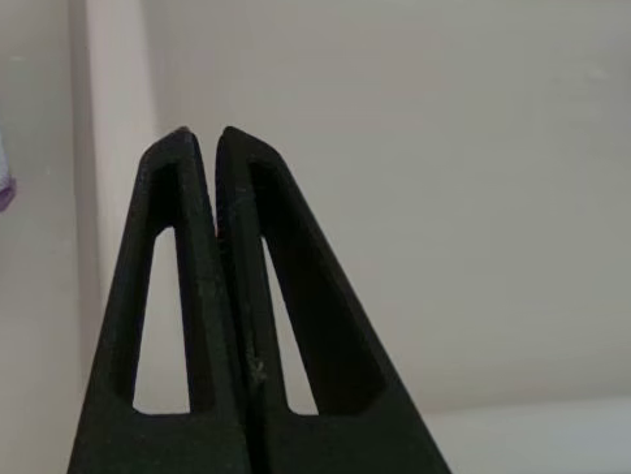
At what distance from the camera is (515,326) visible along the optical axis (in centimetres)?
33.0

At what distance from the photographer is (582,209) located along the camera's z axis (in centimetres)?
37.6

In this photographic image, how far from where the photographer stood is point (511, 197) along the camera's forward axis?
0.37 metres

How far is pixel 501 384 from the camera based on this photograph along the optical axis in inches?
12.27

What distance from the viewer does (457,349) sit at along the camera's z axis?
317 millimetres

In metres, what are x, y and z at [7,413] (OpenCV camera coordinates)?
(-0.075, 0.043, 0.198)

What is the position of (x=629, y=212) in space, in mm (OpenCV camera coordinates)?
(124, -11, 379)

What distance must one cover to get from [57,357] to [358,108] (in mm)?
212

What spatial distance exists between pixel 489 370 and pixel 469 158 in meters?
0.10

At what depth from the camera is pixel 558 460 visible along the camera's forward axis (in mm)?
156

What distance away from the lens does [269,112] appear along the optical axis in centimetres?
36.4

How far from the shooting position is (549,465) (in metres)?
0.15

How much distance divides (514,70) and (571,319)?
143 mm

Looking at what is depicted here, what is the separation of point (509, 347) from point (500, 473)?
0.577 feet

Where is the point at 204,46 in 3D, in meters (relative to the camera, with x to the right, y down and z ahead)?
(-0.049, -0.083, 0.366)

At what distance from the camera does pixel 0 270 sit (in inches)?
8.88

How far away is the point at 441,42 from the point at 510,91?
42mm

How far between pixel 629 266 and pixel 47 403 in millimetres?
244
